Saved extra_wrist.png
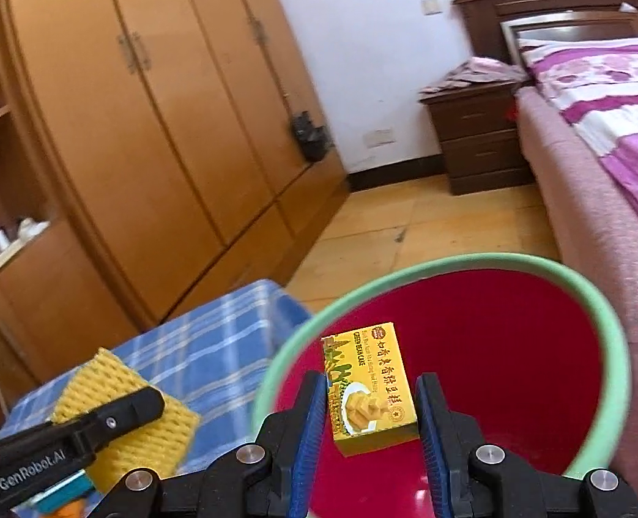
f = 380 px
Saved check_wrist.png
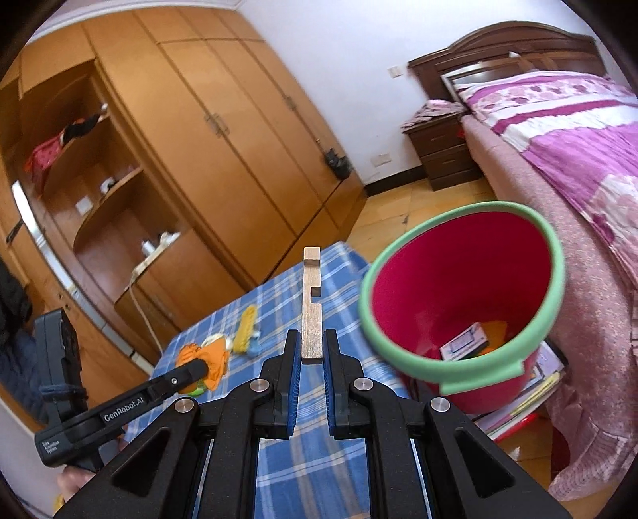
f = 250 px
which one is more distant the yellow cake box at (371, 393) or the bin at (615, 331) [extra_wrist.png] The bin
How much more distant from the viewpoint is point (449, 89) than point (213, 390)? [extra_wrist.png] ~1.21 m
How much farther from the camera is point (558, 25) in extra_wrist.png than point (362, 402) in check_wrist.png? 1.21 m
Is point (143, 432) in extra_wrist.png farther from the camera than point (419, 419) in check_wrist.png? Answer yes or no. Yes
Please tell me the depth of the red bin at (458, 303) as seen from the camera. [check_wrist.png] ~0.38 m
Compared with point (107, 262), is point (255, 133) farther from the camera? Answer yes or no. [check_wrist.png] Yes
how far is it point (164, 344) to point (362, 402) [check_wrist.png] ~1.16 m
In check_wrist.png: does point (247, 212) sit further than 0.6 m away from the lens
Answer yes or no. Yes
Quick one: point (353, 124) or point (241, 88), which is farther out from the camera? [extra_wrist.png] Point (353, 124)
